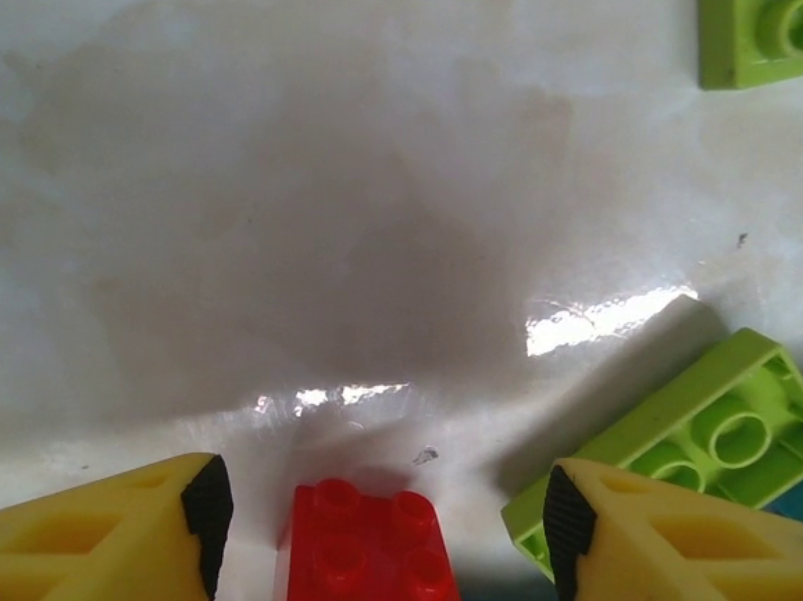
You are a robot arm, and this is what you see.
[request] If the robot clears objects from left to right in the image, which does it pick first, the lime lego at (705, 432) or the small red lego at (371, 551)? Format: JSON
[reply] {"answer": "the small red lego"}
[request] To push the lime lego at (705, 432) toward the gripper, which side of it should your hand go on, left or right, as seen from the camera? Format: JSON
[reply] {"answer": "right"}
